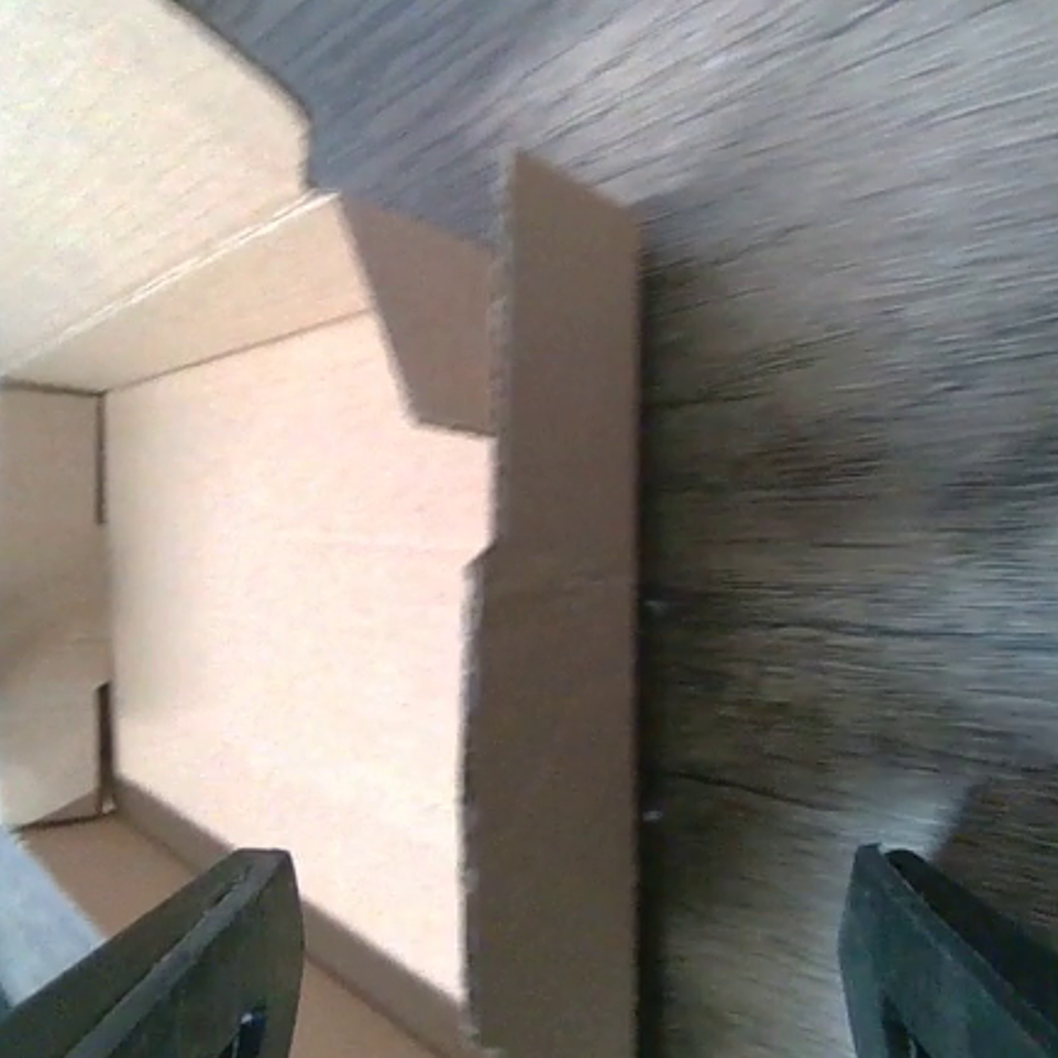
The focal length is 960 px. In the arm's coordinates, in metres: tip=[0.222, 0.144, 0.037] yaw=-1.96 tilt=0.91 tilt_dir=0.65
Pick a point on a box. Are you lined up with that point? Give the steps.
Box: pixel (299, 455)
Spot straight below the gripper: (752, 842)
Offset right in the image ≈ -0.111 m
Offset up in the image ≈ 0.053 m
Image right, in the arm's axes = (cos(yaw), sin(yaw)) = (cos(-1.96), sin(-1.96)) = (-0.379, -0.925)
Image up, in the arm's axes = (-sin(yaw), cos(yaw)) = (0.925, -0.379)
Move = offset right × image right + offset up × image up = -0.111 × (-0.379, -0.925) + 0.053 × (0.925, -0.379) = (0.091, 0.083) m
New position = tip + move = (0.222, 0.144) + (0.091, 0.083) = (0.313, 0.227) m
Distance to move = √(0.091² + 0.083²) = 0.123 m
Lined up (within 0.02 m)? 0.123 ≥ 0.02, so no
